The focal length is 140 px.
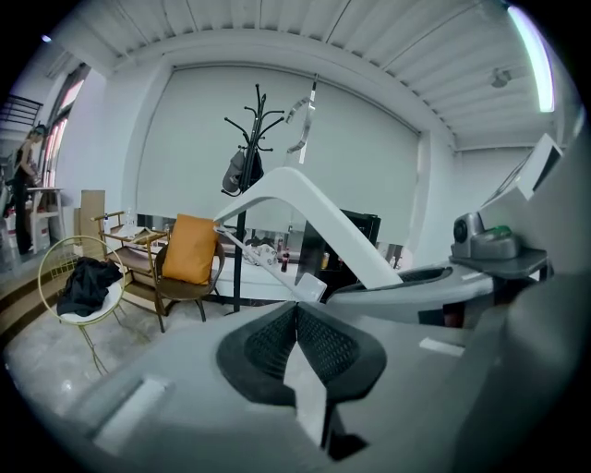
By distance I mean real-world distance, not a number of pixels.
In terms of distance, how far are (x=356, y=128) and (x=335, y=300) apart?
1.903 meters

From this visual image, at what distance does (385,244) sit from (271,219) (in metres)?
1.557

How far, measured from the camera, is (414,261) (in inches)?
65.33

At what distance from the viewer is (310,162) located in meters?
1.296

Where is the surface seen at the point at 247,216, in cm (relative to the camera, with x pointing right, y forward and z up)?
(-46.9, 129.0, 18.0)

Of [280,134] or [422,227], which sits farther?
[422,227]

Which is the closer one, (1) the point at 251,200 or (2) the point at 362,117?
(1) the point at 251,200

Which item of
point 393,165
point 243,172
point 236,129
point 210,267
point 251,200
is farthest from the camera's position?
point 393,165

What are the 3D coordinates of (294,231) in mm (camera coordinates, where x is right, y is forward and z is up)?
(-17, 1413, 40)

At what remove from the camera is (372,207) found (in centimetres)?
153.1

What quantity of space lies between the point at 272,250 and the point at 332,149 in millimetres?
1233

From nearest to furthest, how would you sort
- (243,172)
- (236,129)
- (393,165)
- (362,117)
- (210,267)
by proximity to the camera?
(243,172)
(210,267)
(236,129)
(362,117)
(393,165)

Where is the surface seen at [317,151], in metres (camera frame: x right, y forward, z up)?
(0.217, 1.286, 0.850)

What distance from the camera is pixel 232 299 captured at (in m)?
1.247

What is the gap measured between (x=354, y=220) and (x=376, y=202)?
89.0 centimetres

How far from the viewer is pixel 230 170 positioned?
2.607 ft

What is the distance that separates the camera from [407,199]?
64.64 inches

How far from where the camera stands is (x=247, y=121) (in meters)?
1.098

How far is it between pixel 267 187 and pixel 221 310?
1.433 metres

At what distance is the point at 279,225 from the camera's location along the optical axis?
53.86 inches

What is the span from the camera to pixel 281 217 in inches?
53.39

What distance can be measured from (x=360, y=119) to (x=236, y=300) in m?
2.280
